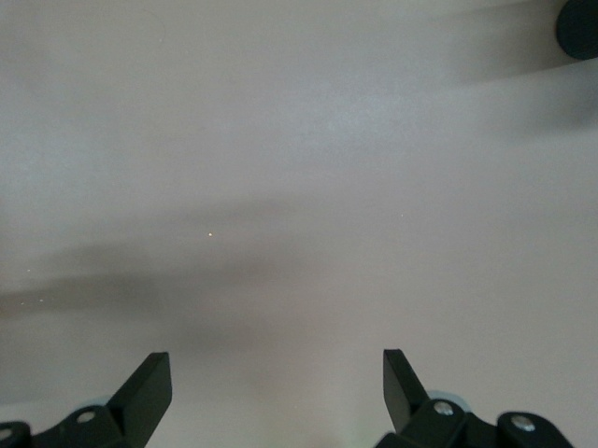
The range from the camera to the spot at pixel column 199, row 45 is 53.6 cm.
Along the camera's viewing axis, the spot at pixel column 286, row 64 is 54.1 cm out.
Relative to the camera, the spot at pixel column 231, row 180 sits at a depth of 57.5 cm.
